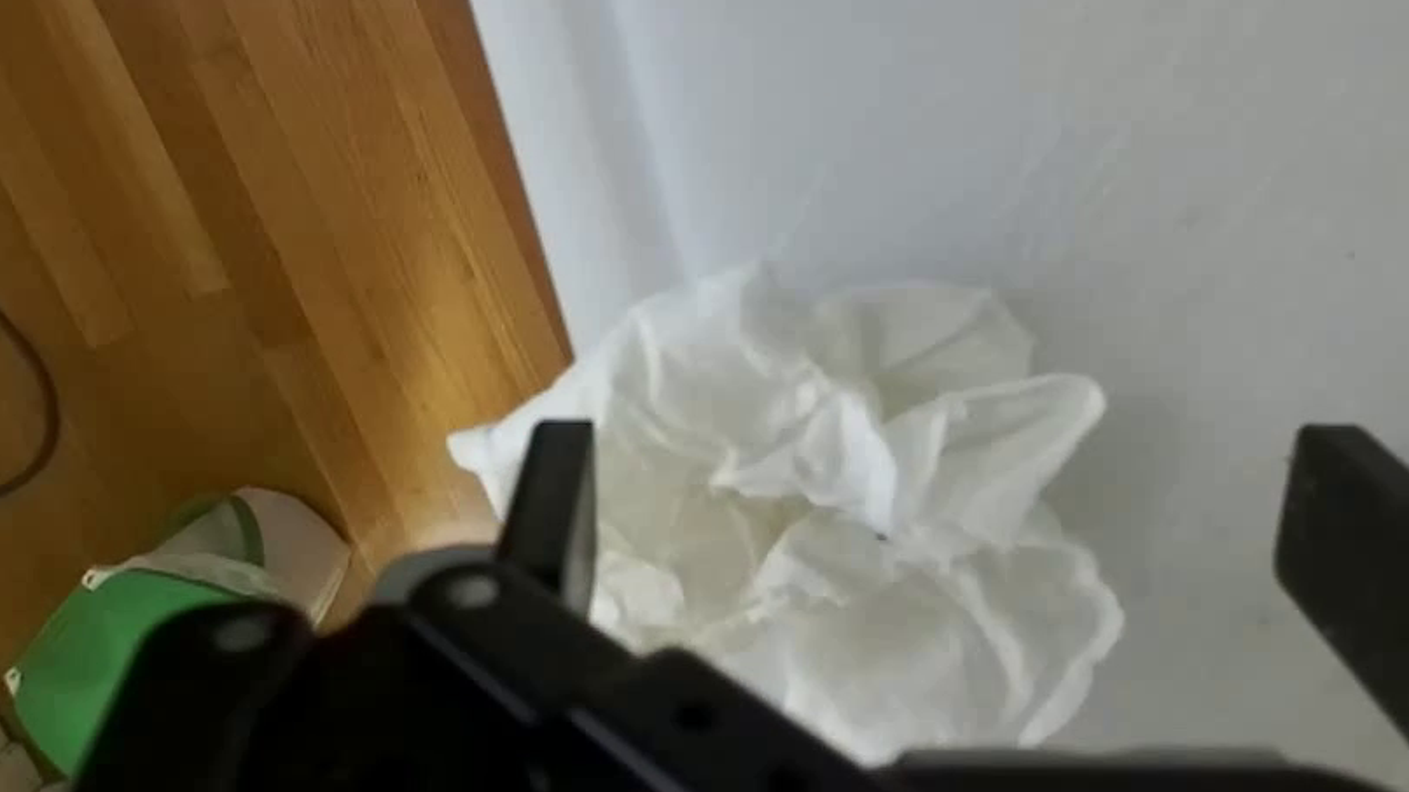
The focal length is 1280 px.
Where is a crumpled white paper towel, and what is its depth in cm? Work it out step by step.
Location: (853, 490)
Edge pixels: (582, 355), (1122, 624)
Size in pixels = √((1122 - 582)² + (624 - 355)²) = 603 px
Real size ≈ 9.1 cm
Depth = focal length × real size / size in pixels = 1280 × 9.1 / 603 = 19.3 cm
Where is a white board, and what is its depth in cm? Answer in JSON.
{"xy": [1140, 51], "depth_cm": 18.5}
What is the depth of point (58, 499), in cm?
140.3
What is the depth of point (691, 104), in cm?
19.3
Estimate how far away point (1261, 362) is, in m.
0.198
